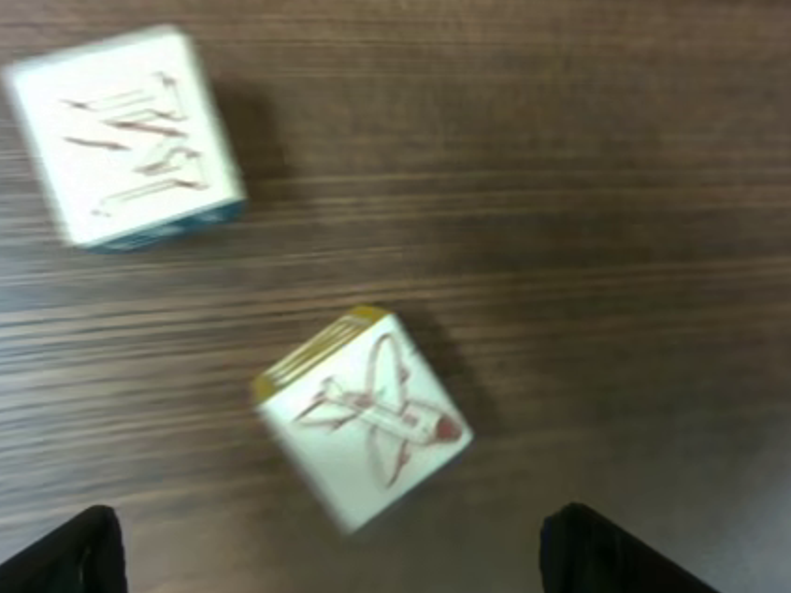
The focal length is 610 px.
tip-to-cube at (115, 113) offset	3.8 centimeters to the left, 5.9 centimeters up, 3.6 centimeters forward.
